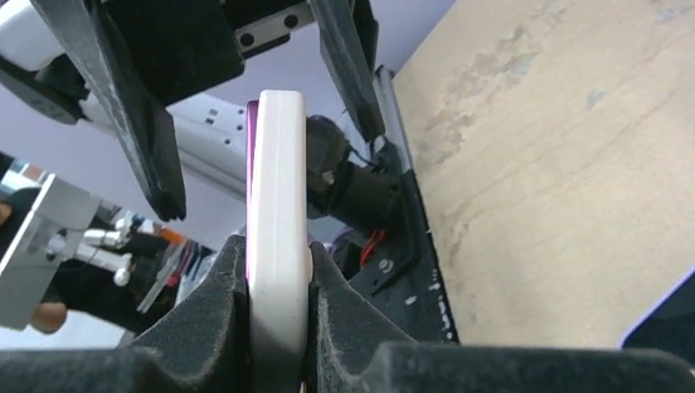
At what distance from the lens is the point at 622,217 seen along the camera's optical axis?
1.177 ft

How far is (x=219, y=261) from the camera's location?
121 mm

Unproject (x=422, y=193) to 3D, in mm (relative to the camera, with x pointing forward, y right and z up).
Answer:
(572, 74, 3)

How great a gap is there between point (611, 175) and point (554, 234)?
5.3 centimetres

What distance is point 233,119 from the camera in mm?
520

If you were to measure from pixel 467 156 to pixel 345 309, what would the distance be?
0.46 m

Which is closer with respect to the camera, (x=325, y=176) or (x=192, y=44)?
(x=192, y=44)

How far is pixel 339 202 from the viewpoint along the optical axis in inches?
22.15

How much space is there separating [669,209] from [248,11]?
0.871 ft

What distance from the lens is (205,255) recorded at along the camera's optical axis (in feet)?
4.16

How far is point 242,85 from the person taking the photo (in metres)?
0.82

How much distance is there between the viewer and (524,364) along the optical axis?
3.6 centimetres

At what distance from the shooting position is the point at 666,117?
36.5cm

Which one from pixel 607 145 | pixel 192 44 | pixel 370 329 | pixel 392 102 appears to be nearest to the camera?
pixel 370 329

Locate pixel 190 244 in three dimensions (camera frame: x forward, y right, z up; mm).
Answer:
(1366, -404, -124)

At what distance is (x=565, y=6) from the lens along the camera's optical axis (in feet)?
1.67

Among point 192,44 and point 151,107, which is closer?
point 151,107

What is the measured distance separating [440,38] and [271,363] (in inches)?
25.87

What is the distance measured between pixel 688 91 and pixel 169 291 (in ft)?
5.31

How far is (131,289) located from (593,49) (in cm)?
166.4

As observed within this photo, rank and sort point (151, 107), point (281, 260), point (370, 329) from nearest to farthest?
1. point (370, 329)
2. point (281, 260)
3. point (151, 107)

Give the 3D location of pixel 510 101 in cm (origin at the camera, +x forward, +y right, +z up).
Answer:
(51.5, 14.6, 8.6)

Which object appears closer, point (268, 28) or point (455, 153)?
point (268, 28)
